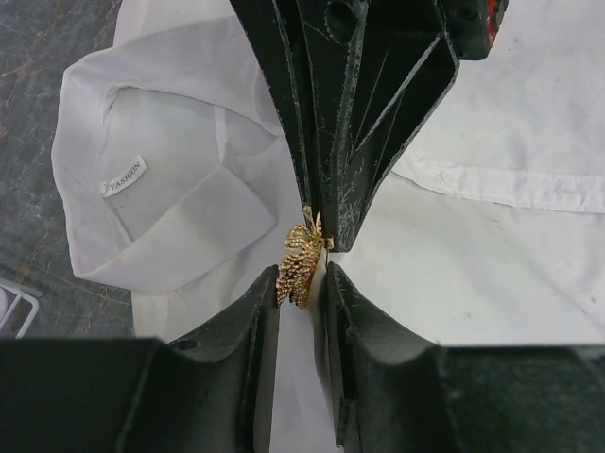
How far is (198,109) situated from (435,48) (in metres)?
0.213

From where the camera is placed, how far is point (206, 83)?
0.962 ft

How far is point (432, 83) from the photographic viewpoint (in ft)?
0.447

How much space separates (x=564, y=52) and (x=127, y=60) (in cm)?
34.5

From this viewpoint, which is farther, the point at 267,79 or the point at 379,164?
the point at 379,164

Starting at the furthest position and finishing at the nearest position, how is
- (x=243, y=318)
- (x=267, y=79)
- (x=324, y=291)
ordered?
(x=324, y=291)
(x=267, y=79)
(x=243, y=318)

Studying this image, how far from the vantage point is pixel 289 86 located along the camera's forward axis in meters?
0.111

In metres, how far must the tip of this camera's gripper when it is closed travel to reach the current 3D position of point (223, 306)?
0.119

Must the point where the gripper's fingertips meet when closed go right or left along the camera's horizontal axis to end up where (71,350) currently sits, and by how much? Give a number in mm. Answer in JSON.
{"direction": "left", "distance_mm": 20}

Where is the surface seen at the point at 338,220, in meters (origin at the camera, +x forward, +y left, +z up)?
(0.131, -0.011, 0.003)

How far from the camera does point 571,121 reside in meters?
0.275

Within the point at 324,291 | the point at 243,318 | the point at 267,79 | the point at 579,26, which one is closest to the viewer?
the point at 243,318

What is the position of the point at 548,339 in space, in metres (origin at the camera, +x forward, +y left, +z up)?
(0.236, -0.155, -0.072)

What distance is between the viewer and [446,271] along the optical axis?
25.0 cm

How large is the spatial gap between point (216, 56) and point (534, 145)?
25.7cm

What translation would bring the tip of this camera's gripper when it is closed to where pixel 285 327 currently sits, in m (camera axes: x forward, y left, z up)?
(0.095, 0.013, -0.047)

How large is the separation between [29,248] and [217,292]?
14.9 cm

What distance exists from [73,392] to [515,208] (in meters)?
0.284

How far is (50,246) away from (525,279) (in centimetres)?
33.7

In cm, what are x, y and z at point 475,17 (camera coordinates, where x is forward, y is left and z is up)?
(11.2, -5.1, 6.4)

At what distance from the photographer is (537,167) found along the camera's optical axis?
0.872ft

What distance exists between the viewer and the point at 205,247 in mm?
245

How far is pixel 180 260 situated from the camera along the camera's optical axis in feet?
0.783

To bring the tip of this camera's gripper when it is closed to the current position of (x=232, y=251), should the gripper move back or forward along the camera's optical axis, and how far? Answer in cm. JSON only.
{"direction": "forward", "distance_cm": 10.8}

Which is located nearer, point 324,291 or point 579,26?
point 324,291

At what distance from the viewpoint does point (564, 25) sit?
29.9cm

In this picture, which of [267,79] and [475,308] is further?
[475,308]
